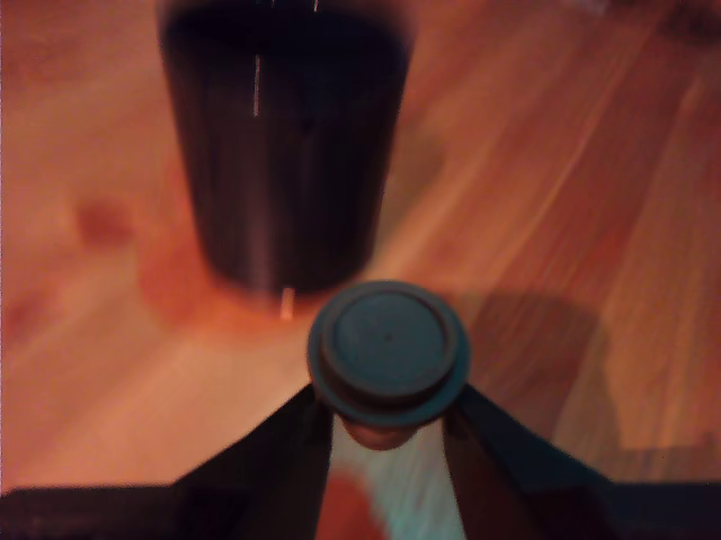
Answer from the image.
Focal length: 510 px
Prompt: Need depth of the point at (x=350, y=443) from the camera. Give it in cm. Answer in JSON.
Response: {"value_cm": 18.3}

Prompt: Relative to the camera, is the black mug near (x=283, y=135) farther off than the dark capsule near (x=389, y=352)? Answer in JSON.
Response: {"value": true}

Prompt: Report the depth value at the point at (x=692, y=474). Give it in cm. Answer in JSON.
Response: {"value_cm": 19.0}

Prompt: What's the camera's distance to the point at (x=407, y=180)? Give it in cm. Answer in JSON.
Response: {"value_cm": 28.5}

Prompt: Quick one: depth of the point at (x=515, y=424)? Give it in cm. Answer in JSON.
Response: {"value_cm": 9.9}

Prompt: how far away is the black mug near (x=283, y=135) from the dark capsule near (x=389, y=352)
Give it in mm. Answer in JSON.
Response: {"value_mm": 89}

